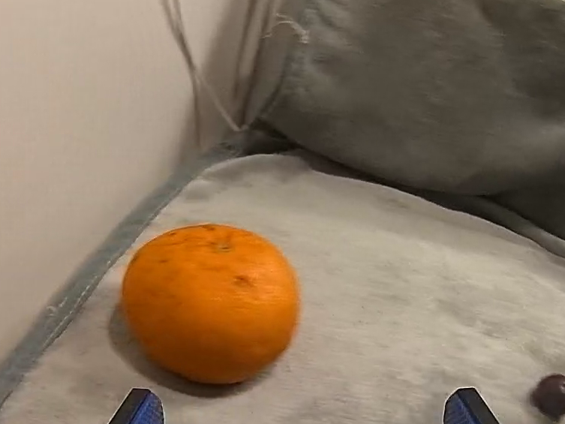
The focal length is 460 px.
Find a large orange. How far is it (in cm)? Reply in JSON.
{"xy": [210, 297], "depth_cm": 15.9}
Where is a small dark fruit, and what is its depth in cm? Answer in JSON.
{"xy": [552, 395], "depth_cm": 20.8}
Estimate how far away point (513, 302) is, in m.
0.278
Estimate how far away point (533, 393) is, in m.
0.220
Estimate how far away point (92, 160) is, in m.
0.204
